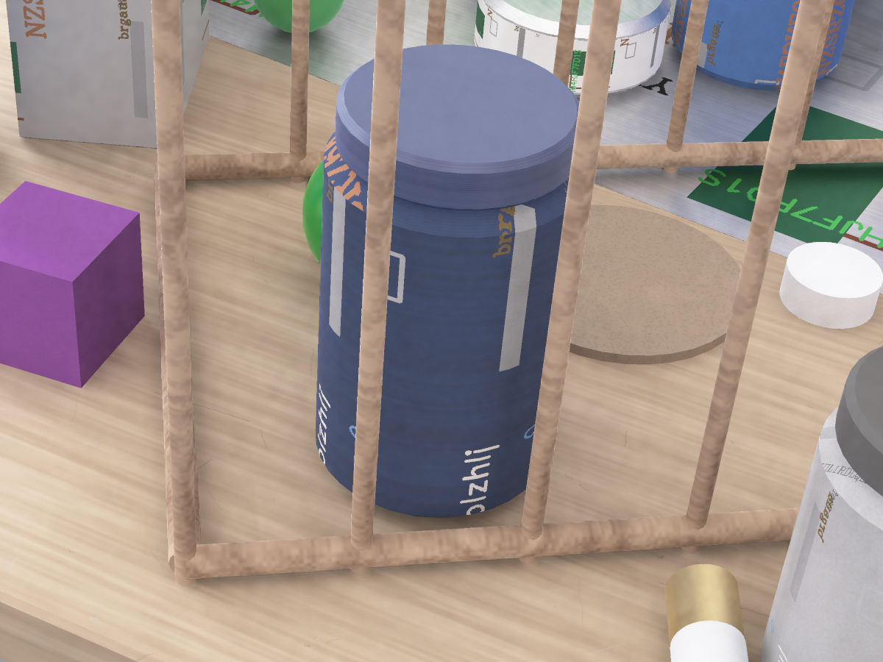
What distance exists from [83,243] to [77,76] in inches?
5.24

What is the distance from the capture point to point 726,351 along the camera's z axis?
45.7 cm

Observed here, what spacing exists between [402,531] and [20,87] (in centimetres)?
26.3

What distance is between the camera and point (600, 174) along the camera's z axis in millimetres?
671

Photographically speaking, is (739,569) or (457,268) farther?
(739,569)

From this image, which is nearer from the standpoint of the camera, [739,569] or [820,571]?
[820,571]

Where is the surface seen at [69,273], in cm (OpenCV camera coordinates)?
(-11.7, -1.8, 52.1)

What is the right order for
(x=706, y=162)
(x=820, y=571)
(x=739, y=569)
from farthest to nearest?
(x=706, y=162) → (x=739, y=569) → (x=820, y=571)

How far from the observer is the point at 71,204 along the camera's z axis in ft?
1.811

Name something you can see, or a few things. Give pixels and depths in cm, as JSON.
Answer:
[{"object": "jar", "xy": [447, 275], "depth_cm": 44.4}, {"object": "cube", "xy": [66, 282], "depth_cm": 51.9}]

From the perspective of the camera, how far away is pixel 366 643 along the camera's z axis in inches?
18.37

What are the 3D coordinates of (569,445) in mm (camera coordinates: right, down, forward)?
(42, 37, 539)

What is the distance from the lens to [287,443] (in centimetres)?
53.1

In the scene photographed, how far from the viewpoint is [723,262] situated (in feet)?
2.035

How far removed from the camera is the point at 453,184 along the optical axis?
43.0 cm

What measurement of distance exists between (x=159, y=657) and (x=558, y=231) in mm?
161

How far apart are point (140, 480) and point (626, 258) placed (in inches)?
8.16

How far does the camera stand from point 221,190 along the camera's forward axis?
0.643 m
